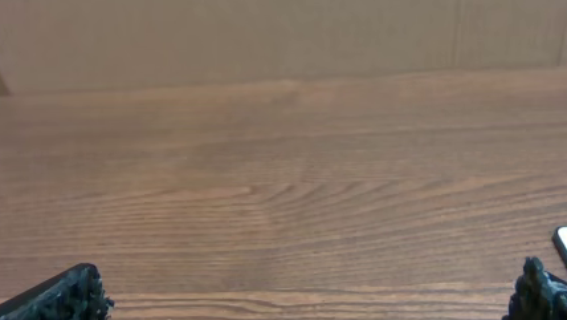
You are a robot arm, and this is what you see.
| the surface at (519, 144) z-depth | 16 inches |
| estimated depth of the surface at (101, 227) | 15 inches |
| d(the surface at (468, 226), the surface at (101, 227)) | 12 inches |
